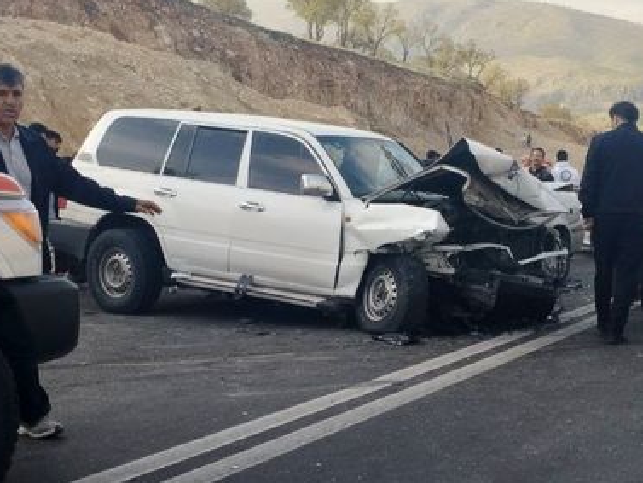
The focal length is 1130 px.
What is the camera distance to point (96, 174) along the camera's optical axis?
36.9ft

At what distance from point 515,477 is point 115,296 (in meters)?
6.30

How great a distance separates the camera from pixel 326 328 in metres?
9.96

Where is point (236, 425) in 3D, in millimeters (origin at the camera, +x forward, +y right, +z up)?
(6201, -462, -1006)

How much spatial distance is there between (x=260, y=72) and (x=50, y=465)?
1607 inches

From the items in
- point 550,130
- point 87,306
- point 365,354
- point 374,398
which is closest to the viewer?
point 374,398

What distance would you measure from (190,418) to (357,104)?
44.6 m

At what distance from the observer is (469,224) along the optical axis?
9.80 m

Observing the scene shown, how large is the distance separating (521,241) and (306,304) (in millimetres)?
2001

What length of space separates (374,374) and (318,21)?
216ft

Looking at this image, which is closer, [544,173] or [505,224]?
[505,224]

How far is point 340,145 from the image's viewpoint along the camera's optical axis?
10337mm

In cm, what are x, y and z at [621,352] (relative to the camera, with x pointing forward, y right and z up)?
(862, 234, -86)

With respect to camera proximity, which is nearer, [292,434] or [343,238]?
[292,434]

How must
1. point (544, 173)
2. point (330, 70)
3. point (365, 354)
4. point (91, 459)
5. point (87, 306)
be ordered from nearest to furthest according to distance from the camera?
point (91, 459) < point (365, 354) < point (87, 306) < point (544, 173) < point (330, 70)

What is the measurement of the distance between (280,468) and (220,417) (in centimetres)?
120

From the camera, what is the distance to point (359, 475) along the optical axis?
17.0 ft

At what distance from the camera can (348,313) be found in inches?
388

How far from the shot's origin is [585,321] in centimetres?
1029

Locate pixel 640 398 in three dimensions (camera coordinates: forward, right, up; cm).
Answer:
(690, 199, -98)

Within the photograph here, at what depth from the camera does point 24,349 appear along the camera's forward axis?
4.90m

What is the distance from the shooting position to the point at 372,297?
9463 millimetres

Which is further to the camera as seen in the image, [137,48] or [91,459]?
[137,48]
